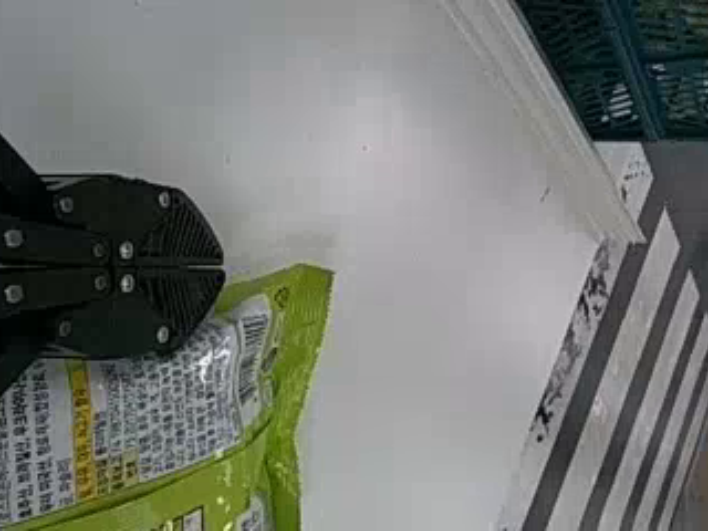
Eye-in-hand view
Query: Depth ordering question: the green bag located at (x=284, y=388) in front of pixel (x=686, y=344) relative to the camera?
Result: Yes
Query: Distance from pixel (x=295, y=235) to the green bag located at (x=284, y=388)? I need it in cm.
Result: 7.8 centimeters
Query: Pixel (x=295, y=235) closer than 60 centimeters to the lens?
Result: Yes
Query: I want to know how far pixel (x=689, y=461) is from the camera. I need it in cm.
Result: 482.9 centimeters
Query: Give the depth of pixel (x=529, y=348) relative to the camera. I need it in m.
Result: 0.440 meters
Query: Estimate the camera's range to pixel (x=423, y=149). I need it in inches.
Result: 11.9 inches
